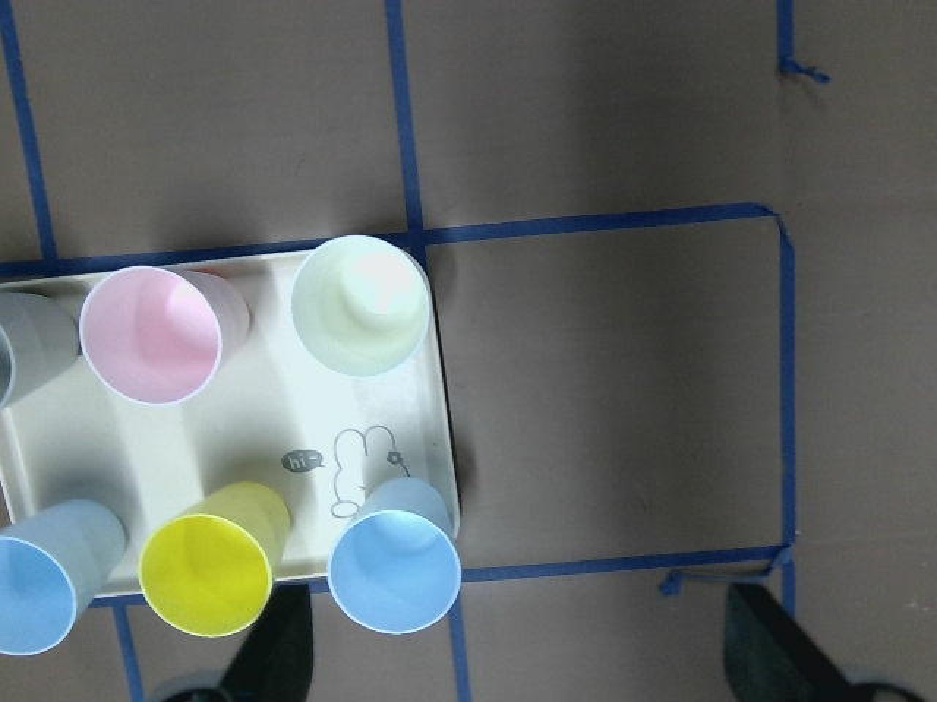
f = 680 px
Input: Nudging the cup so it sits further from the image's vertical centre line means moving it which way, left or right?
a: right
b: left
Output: b
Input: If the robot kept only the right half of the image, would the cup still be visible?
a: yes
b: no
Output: b
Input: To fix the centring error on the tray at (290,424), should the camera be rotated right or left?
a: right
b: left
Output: b
